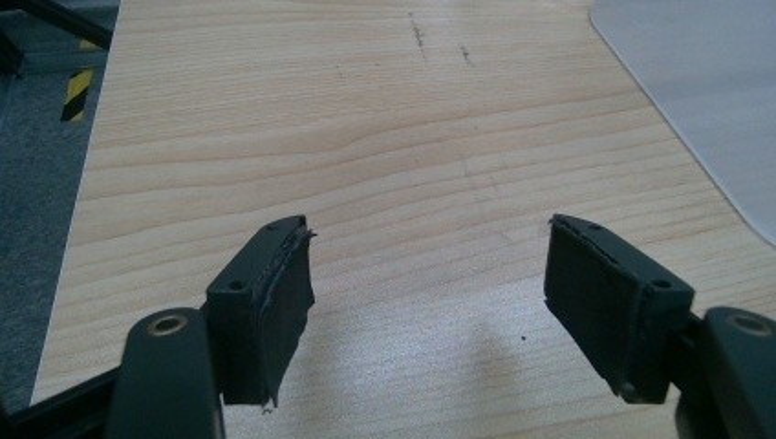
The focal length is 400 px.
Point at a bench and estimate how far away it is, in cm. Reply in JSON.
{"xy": [350, 138], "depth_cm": 16.2}
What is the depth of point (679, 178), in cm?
15.6
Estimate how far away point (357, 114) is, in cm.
16.9
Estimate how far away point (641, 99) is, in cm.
17.9
